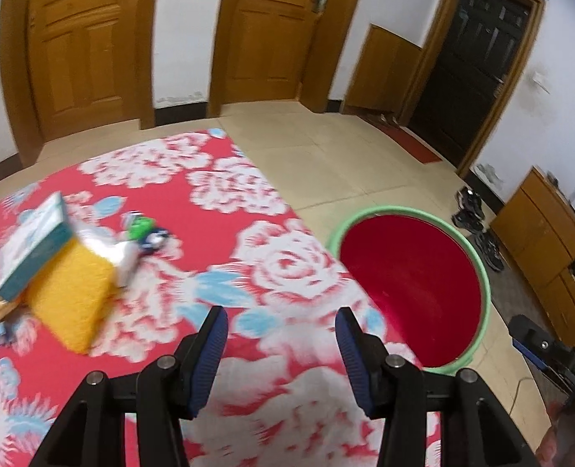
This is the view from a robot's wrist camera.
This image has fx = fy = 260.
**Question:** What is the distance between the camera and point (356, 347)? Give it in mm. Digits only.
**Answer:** 86

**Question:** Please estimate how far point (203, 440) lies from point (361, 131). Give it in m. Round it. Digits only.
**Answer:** 2.14

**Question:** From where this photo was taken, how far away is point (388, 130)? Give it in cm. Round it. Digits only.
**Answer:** 210

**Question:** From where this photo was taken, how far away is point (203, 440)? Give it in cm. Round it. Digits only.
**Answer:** 12

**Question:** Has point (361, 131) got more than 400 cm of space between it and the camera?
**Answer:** No.

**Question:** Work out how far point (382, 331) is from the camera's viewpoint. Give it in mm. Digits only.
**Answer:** 192

